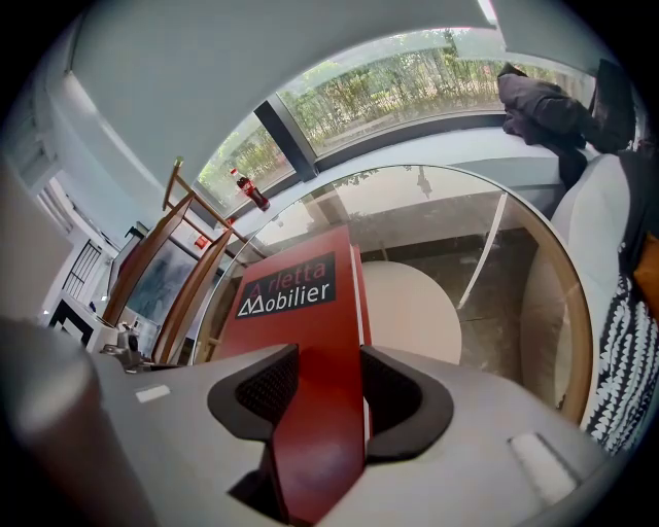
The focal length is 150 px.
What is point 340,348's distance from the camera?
0.099 meters

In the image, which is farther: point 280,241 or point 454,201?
point 280,241

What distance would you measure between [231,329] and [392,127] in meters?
0.785

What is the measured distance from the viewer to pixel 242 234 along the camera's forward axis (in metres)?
0.697

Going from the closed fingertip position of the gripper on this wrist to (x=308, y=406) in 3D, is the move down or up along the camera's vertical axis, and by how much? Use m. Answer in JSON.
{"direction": "down", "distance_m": 0.041}

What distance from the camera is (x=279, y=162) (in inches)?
28.64

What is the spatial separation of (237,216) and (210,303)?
2.869 feet

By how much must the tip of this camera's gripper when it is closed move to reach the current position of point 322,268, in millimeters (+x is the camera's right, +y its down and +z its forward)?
(1, -52, 24)

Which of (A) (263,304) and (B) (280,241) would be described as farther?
(B) (280,241)

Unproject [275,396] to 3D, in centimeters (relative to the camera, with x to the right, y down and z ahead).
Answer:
(-2.9, 7.0, 6.8)

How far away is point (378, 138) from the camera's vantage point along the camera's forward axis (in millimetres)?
487

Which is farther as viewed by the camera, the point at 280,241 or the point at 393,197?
the point at 280,241

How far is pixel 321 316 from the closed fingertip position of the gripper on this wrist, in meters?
0.018

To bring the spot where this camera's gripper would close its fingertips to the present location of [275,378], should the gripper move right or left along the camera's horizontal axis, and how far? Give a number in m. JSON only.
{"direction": "left", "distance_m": 0.022}

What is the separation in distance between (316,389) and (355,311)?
0.198ft

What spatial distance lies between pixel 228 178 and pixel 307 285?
113.0 cm

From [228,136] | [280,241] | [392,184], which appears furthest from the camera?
[228,136]

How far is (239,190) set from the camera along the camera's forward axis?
914mm

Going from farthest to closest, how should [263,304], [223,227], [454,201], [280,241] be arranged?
[223,227]
[280,241]
[454,201]
[263,304]

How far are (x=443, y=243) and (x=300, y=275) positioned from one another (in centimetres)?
27.1

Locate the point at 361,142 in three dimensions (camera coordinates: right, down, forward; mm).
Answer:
(128, -493, 513)

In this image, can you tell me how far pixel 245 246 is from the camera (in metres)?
0.390

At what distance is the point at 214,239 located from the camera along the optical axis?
1001 millimetres

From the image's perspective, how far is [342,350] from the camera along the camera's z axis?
98 mm

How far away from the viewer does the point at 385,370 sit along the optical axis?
6.6 cm

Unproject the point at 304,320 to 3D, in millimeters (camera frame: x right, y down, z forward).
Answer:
(-19, 41, 116)

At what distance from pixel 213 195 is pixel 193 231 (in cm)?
30.8
